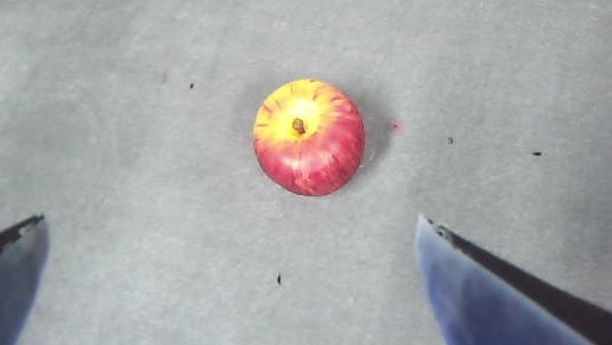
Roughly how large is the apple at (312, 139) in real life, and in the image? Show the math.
Real span: about 7.0 cm
Edge pixels: (260, 106), (357, 167)
Span in pixels = sqrt((357 - 260)^2 + (167 - 106)^2) = 115 px
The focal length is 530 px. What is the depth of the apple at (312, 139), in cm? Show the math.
Distance from the camera = focal length * real span / span in pixels = 530 * 7.0 / 115 = 32.3 cm
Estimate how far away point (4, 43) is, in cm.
48.0
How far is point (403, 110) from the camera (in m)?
0.38
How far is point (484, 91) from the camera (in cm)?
37.5
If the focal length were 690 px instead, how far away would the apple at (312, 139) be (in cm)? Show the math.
Distance from the camera = focal length * real span / span in pixels = 690 * 7.0 / 115 = 42.0 cm
